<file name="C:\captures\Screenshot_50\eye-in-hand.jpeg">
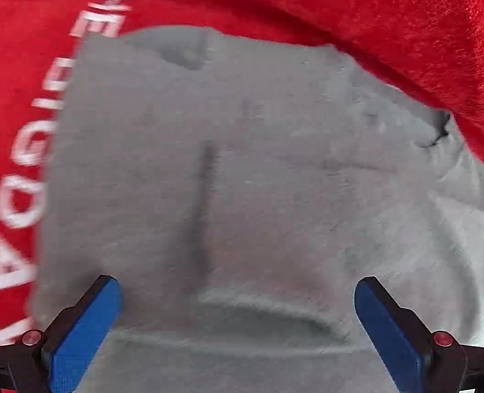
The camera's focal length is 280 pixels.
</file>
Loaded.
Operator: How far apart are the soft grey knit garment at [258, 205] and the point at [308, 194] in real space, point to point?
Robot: 3.1 cm
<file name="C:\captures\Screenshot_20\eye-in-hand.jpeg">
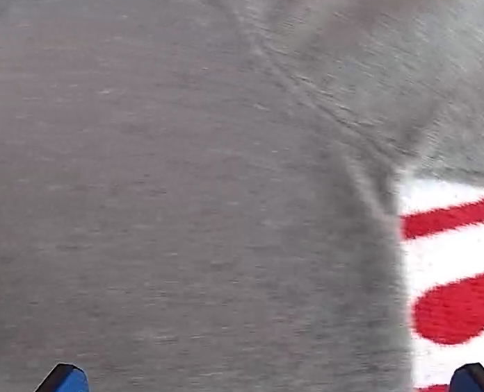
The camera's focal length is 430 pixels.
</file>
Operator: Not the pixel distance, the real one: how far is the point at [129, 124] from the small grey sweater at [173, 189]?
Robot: 4.0 cm
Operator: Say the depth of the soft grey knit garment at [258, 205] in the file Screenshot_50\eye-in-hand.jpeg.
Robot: 14.4 cm
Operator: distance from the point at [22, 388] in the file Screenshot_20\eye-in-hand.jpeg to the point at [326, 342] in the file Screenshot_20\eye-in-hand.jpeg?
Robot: 12.9 cm
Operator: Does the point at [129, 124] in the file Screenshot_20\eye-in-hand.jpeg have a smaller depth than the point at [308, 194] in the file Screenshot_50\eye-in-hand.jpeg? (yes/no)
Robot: no
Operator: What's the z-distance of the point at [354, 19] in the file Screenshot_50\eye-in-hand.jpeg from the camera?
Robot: 16.1 cm
